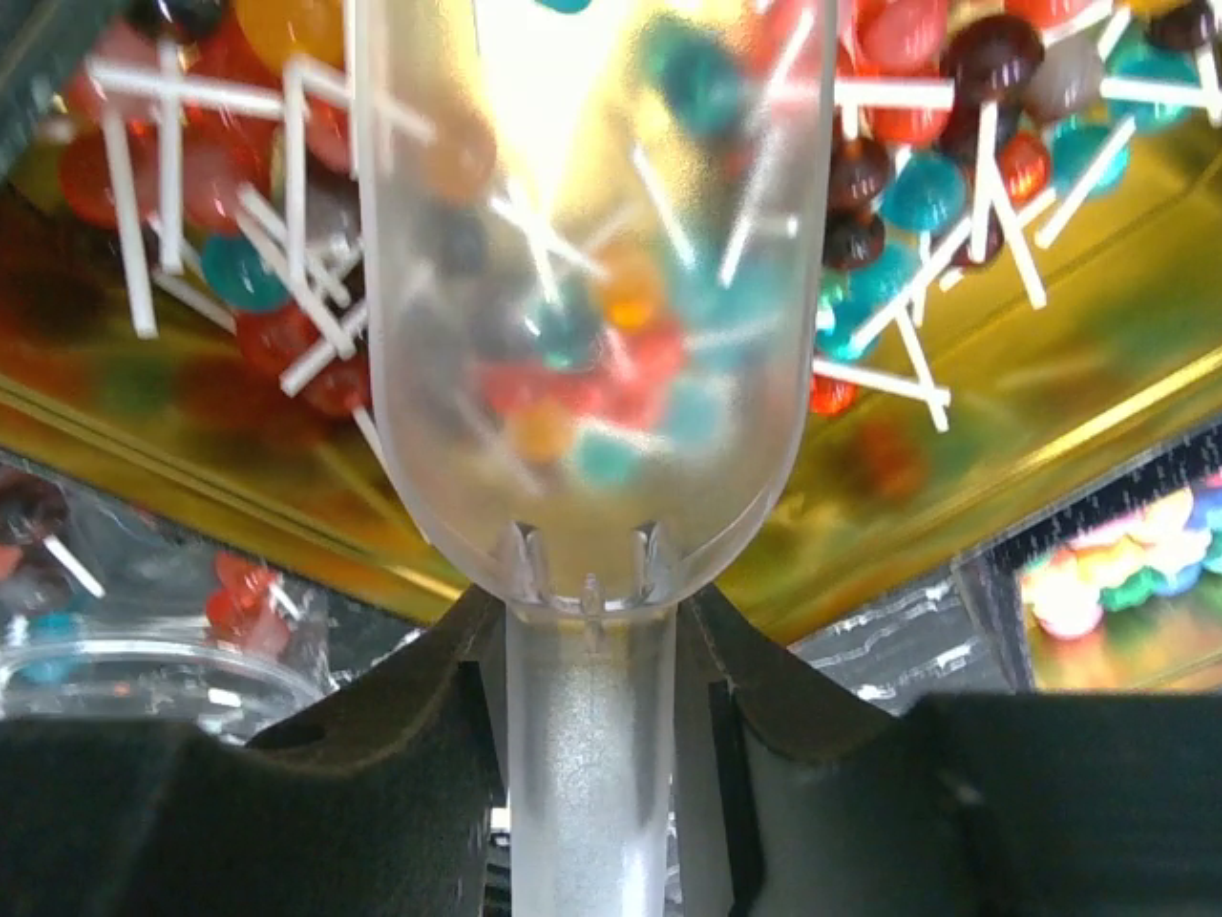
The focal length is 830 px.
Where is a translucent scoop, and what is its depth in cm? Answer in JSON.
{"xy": [594, 138], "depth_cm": 11.4}
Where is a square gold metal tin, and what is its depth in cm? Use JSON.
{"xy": [1219, 272], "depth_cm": 16.4}
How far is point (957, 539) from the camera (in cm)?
17.2
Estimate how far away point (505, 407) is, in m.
0.116
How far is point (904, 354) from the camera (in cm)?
18.2
